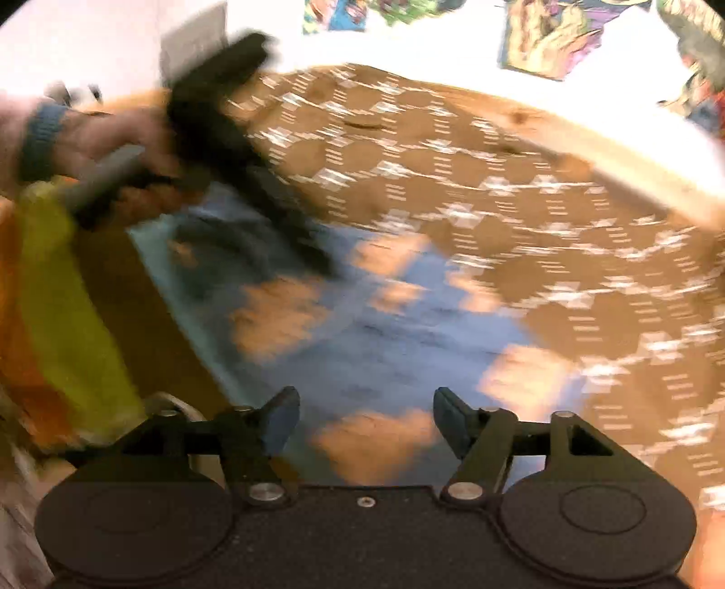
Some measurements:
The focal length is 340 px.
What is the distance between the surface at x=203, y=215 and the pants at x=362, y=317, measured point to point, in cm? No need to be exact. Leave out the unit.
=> 20
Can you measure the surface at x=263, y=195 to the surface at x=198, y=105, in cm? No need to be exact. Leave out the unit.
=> 8
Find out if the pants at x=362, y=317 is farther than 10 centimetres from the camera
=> Yep.
